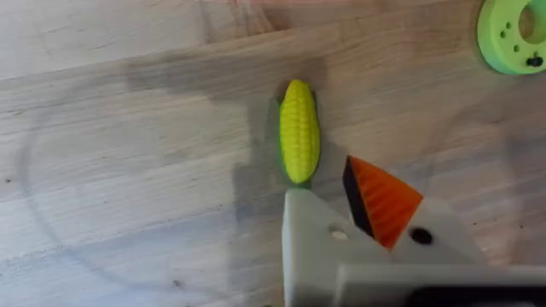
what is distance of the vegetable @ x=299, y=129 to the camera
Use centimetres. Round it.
25 cm.

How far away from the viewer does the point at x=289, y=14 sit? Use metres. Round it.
0.26 m.

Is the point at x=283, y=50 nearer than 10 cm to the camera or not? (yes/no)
No.

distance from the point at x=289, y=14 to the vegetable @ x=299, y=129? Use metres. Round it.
0.10 m.

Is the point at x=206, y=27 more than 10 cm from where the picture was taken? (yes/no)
Yes.

